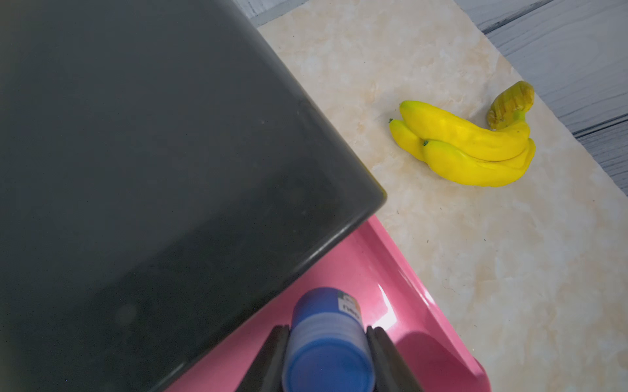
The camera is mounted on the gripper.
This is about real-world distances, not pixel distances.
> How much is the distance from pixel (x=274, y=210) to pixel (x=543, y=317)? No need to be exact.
The distance is about 14 in.
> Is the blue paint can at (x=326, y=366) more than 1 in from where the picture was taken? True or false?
true
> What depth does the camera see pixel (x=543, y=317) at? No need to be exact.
Looks like 10 in.
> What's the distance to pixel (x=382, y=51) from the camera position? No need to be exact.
12 in from the camera.
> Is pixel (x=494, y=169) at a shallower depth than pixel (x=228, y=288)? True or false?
false
